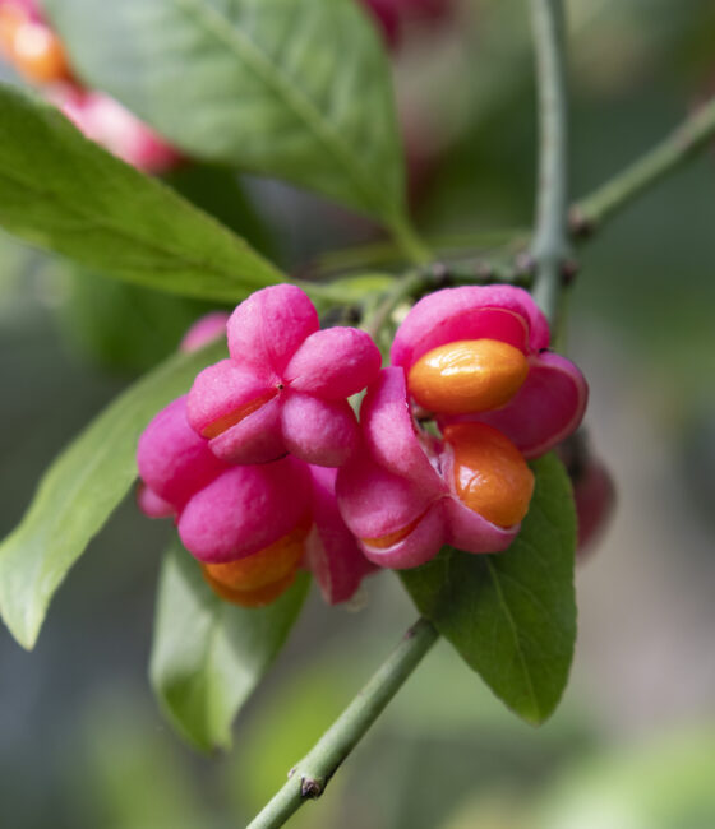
Going straight from the cluster of pink fruit at (364, 468) to the orange seed at (467, 376) covers 0.3 inches.
In this image, the depth of the orange seed at (467, 376) is roughly 3.7 inches.
Relative to the camera, the cluster of pink fruit at (364, 468) sits at a depth of 3.8 inches.
The scene depth at the green leaf at (513, 601) is 4.0 inches.
The scene depth at point (573, 404) is 3.9 inches.
The distance separating the green leaf at (513, 601) and point (213, 494) is roughly 0.8 inches.
Point (423, 313) lies at a distance from point (194, 523) of about 0.7 inches.
